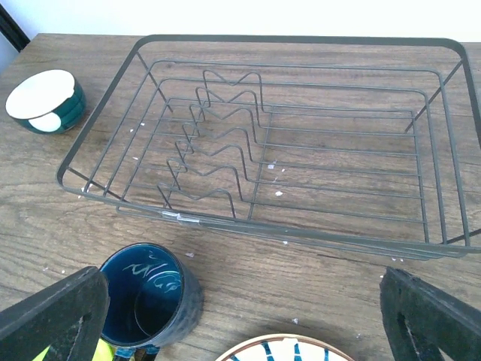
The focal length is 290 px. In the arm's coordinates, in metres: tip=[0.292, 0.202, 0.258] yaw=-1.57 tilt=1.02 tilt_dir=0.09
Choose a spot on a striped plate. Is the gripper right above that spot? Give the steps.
Striped plate: pixel (279, 346)
Spot straight below the gripper: (275, 341)
Error right in the picture ≈ 0.004 m
Error up in the picture ≈ -0.004 m
Picture right, in the arm's axes = (cos(yaw), sin(yaw)) = (cos(-1.57), sin(-1.57)) = (0.001, -1.000)
Picture up, in the arm's axes = (-sin(yaw), cos(yaw)) = (1.000, 0.001)
Move = error right · picture right + error up · picture up = 0.004 · (0.001, -1.000) + (-0.004) · (1.000, 0.001) = (-0.004, -0.004) m
New position = tip + move = (0.292, 0.202) + (-0.004, -0.004) = (0.288, 0.198) m
Length of the move = √((-0.004)² + (-0.004)²) = 0.006 m
Lined up (within 0.02 m)? 0.006 < 0.02, so yes
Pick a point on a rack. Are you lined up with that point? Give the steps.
Rack: pixel (313, 142)
Spot straight below the gripper: (275, 341)
Error right in the picture ≈ 0.066 m
Error up in the picture ≈ 0.253 m
Picture right, in the arm's axes = (cos(yaw), sin(yaw)) = (cos(-1.57), sin(-1.57)) = (0.001, -1.000)
Picture up, in the arm's axes = (-sin(yaw), cos(yaw)) = (1.000, 0.001)
Move = error right · picture right + error up · picture up = 0.066 · (0.001, -1.000) + 0.253 · (1.000, 0.001) = (0.253, -0.066) m
New position = tip + move = (0.292, 0.202) + (0.253, -0.066) = (0.545, 0.136) m
Length of the move = √(0.253² + (-0.066)²) = 0.261 m
Lined up (within 0.02 m)? 0.261 ≥ 0.02, so no
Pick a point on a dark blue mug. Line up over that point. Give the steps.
Dark blue mug: pixel (155, 295)
Spot straight below the gripper: (275, 341)
Error right in the picture ≈ -0.133 m
Error up in the picture ≈ 0.048 m
Picture right, in the arm's axes = (cos(yaw), sin(yaw)) = (cos(-1.57), sin(-1.57)) = (0.001, -1.000)
Picture up, in the arm's axes = (-sin(yaw), cos(yaw)) = (1.000, 0.001)
Move = error right · picture right + error up · picture up = -0.133 · (0.001, -1.000) + 0.048 · (1.000, 0.001) = (0.048, 0.133) m
New position = tip + move = (0.292, 0.202) + (0.048, 0.133) = (0.340, 0.335) m
Length of the move = √(0.048² + 0.133²) = 0.141 m
Lined up already (within 0.02 m)? 0.141 ≥ 0.02, so no
